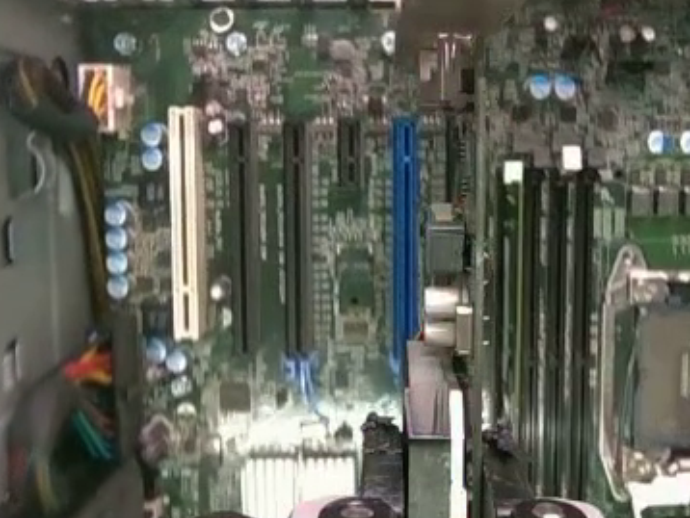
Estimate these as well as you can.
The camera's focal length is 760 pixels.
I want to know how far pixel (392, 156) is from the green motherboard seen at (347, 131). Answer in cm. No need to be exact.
2 centimeters.

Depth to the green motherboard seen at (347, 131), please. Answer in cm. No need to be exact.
28 centimeters.

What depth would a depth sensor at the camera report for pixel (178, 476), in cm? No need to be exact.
31 centimeters.

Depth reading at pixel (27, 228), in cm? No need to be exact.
26 centimeters.

